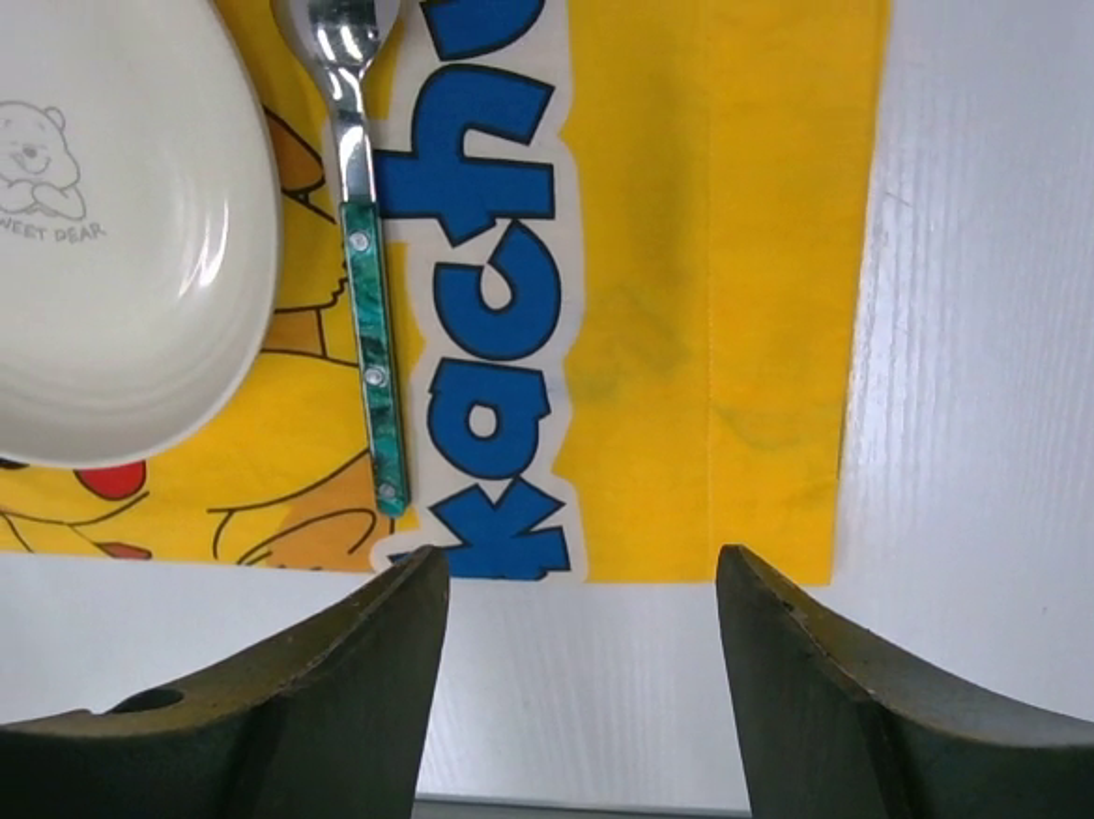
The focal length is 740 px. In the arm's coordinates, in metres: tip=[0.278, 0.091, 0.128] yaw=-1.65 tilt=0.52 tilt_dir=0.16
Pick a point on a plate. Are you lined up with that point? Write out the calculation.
Plate: pixel (139, 195)
Spot straight below the gripper: (629, 395)
Offset right in the picture: about -0.167 m
Offset up in the picture: about 0.064 m
Picture right, in the arm's axes = (cos(yaw), sin(yaw)) = (cos(-1.65), sin(-1.65)) = (-0.079, -0.997)
Picture up, in the arm's axes = (-sin(yaw), cos(yaw)) = (0.997, -0.079)
Move = offset right * picture right + offset up * picture up = -0.167 * (-0.079, -0.997) + 0.064 * (0.997, -0.079) = (0.077, 0.161) m
New position = tip + move = (0.278, 0.091) + (0.077, 0.161) = (0.355, 0.252) m
Distance to move = sqrt(0.077^2 + 0.161^2) = 0.178 m
Lined up (within 0.02 m)? 0.178 >= 0.02, so no
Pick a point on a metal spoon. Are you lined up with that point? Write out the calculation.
Metal spoon: pixel (333, 36)
Spot straight below the gripper: (629, 395)
Offset right in the picture: about -0.089 m
Offset up in the picture: about 0.109 m
Picture right, in the arm's axes = (cos(yaw), sin(yaw)) = (cos(-1.65), sin(-1.65)) = (-0.079, -0.997)
Picture up, in the arm's axes = (-sin(yaw), cos(yaw)) = (0.997, -0.079)
Move = offset right * picture right + offset up * picture up = -0.089 * (-0.079, -0.997) + 0.109 * (0.997, -0.079) = (0.116, 0.080) m
New position = tip + move = (0.278, 0.091) + (0.116, 0.080) = (0.394, 0.171) m
Distance to move = sqrt(0.116^2 + 0.080^2) = 0.141 m
Lined up (within 0.02 m)? 0.141 >= 0.02, so no
